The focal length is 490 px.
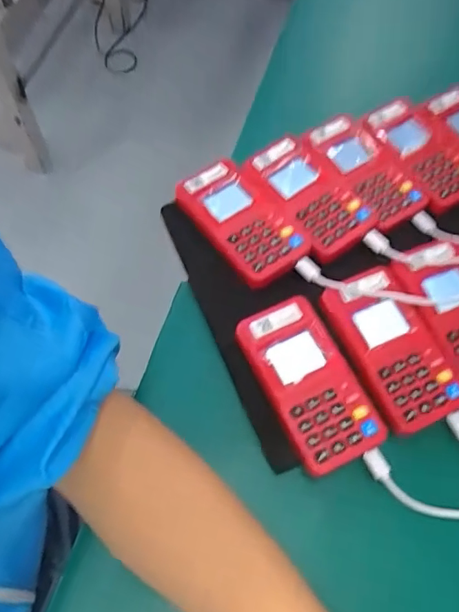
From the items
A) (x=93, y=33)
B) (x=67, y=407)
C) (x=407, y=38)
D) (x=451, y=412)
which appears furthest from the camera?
(x=93, y=33)

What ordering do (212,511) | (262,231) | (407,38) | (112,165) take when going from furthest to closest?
1. (112,165)
2. (407,38)
3. (262,231)
4. (212,511)

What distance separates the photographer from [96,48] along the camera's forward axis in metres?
1.358

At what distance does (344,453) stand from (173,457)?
11.9 cm

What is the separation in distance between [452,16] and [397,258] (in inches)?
20.12

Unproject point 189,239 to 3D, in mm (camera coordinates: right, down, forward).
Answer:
(-34, -56, 409)

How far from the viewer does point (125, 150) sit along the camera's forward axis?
5.066ft

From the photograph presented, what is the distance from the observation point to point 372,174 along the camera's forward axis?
16.60 inches

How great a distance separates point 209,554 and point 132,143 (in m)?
1.454

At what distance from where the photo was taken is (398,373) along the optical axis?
1.147ft

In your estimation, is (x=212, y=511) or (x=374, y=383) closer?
(x=212, y=511)

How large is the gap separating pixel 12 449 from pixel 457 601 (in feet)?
0.934

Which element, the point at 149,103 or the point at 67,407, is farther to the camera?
the point at 149,103

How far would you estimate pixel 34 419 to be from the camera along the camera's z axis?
0.797 ft

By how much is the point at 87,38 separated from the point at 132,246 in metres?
0.717

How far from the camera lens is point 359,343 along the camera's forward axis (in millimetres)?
357

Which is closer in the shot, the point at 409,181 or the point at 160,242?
the point at 409,181

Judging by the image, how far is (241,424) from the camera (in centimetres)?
36.6

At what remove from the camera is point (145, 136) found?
153.9 centimetres

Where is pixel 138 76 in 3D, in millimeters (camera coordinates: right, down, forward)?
(-265, -672, 1427)

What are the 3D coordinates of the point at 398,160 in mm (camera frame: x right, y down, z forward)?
(149, -128, 429)

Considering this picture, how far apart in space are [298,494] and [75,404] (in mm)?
173

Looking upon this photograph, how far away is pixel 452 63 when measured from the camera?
32.90 inches
